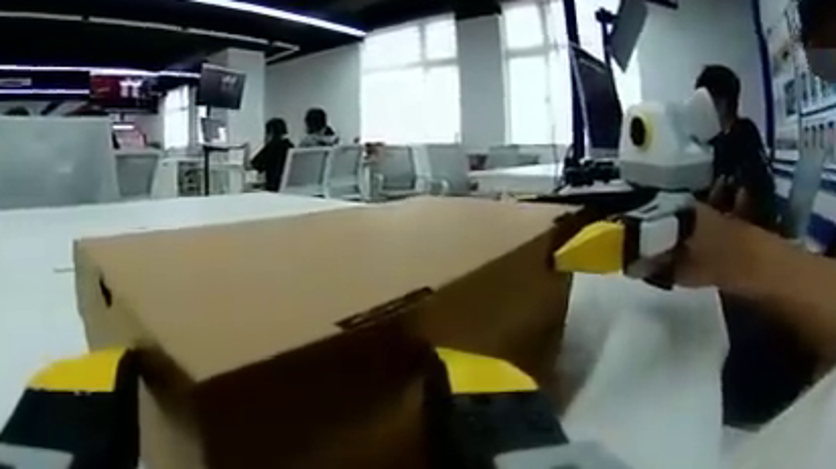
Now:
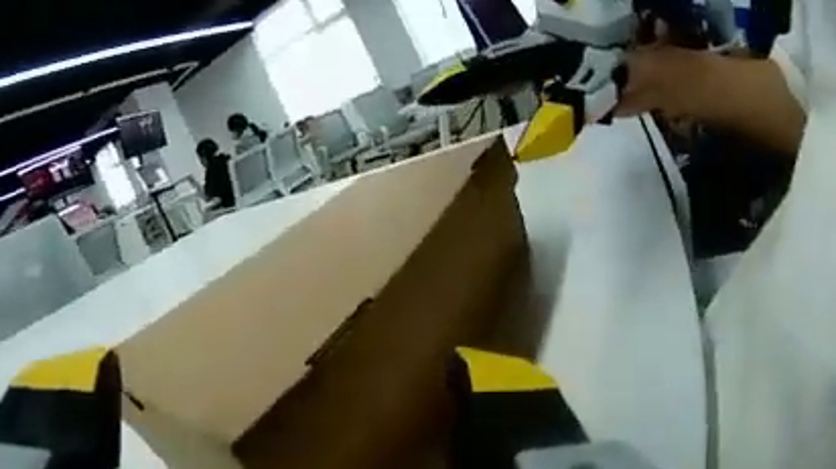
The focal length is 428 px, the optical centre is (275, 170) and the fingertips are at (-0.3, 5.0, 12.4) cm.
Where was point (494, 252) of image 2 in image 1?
[535, 320]
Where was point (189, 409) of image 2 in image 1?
[162, 319]
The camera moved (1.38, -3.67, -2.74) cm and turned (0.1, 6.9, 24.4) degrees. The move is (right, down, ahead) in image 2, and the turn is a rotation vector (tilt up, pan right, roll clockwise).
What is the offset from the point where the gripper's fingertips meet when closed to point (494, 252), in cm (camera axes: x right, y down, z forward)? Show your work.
In image 1: (535, 320)
Lens distortion: too large to triangulate
Depth ≈ 26.0 cm
Right of the camera ≈ 14.8 cm
Down from the camera ≈ 5.6 cm
Offset = (right, down, depth) - fingertips = (14.8, 5.6, 26.0) - (-0.3, 5.0, 12.4) = (15.1, 0.6, 13.6) cm
Between the fingers? no
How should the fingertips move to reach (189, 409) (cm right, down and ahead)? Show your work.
In image 1: (162, 319)
Lens distortion: too large to triangulate
Depth ≈ 14.1 cm
Right of the camera ≈ -3.2 cm
Down from the camera ≈ 9.0 cm
Offset = (right, down, depth) - fingertips = (-3.2, 9.0, 14.1) - (-0.3, 5.0, 12.4) = (-2.9, 4.0, 1.7) cm
Between the fingers? no
